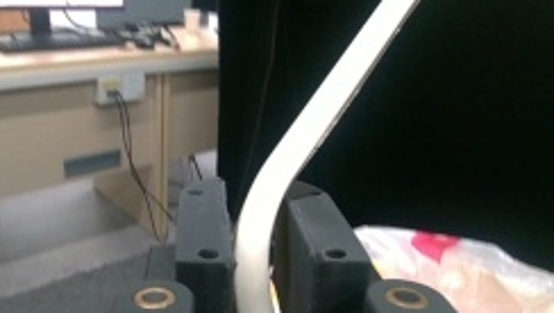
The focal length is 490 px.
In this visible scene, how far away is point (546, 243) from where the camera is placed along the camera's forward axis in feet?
3.973

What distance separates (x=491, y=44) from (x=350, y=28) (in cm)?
37.1

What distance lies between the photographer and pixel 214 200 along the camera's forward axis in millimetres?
98

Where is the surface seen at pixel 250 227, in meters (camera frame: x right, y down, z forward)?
(-0.005, 0.013, 0.092)

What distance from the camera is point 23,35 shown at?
64.02 inches

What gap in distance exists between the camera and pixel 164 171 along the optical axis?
5.871ft

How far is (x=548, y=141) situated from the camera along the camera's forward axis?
3.846 feet

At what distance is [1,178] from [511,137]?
136.3cm

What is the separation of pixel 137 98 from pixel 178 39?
13.05 inches

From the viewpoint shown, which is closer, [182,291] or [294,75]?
[182,291]

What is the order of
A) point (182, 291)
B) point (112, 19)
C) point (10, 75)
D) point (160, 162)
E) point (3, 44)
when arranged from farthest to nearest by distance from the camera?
point (112, 19) > point (160, 162) > point (3, 44) > point (10, 75) > point (182, 291)

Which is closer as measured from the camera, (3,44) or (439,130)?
(439,130)

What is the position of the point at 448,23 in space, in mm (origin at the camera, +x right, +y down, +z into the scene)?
(397, -312, 1272)

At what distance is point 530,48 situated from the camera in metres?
1.159

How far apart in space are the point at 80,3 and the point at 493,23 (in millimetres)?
1293

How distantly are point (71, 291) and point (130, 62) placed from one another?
762mm

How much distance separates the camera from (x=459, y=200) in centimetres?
134.7

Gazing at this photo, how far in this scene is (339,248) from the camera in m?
0.082

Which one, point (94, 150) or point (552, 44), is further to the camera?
point (94, 150)

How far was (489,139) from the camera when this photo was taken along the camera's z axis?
126.2 centimetres

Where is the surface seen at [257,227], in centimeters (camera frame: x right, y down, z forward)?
(-0.4, 1.3, 9.2)

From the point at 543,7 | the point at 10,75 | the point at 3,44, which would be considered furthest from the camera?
the point at 3,44
